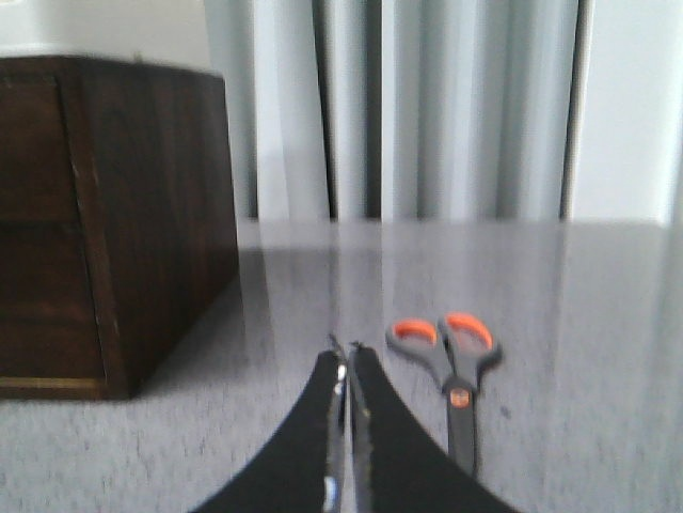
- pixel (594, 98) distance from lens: 687 millimetres
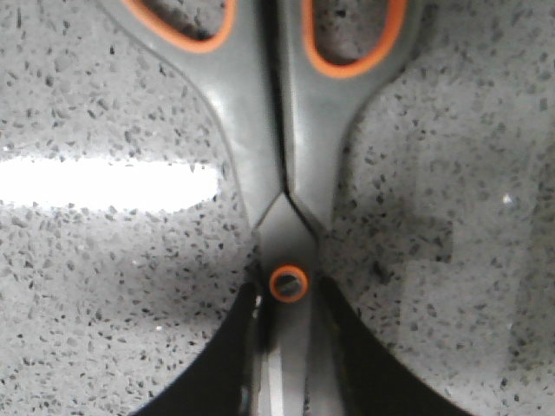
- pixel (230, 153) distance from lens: 105 millimetres
